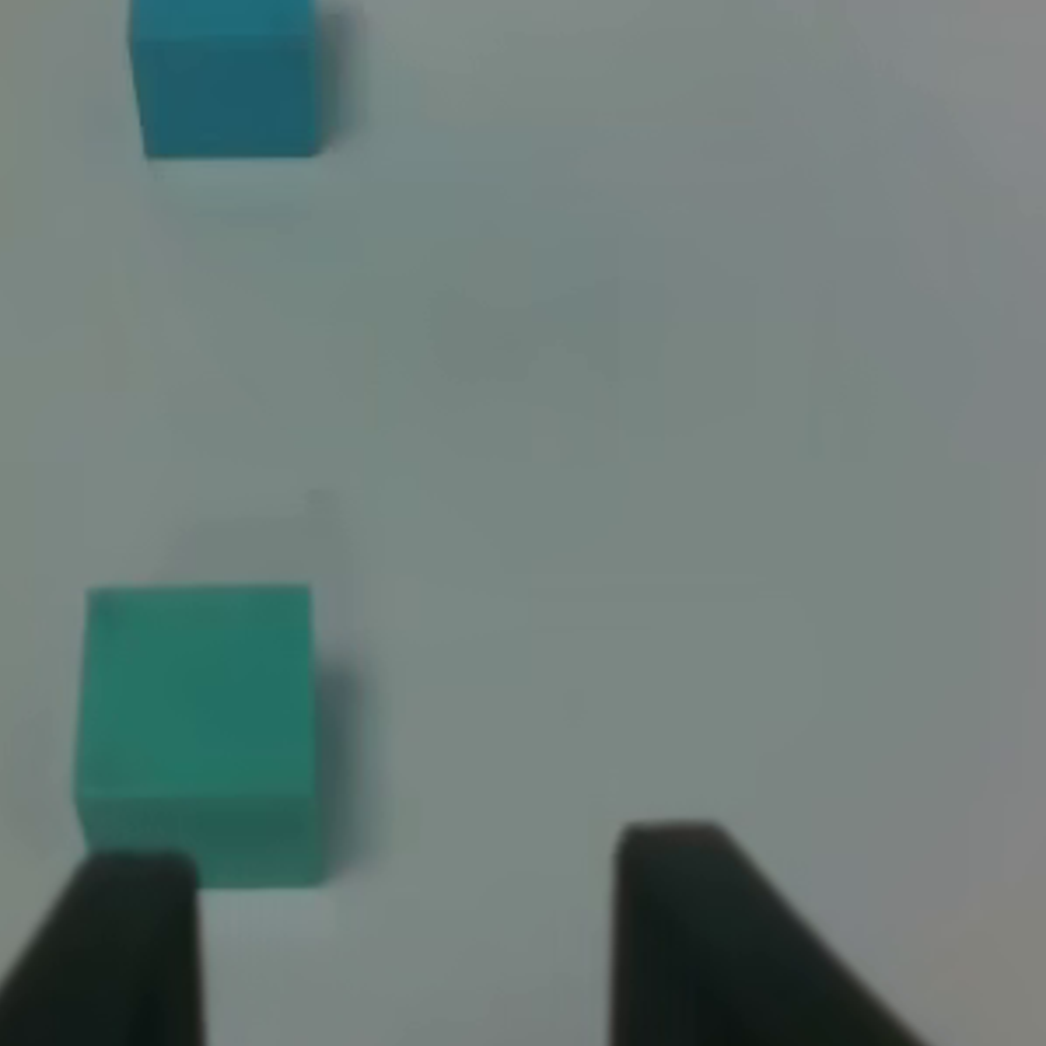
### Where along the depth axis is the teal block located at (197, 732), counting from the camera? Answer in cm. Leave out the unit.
35.2

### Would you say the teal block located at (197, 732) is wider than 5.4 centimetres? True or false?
false

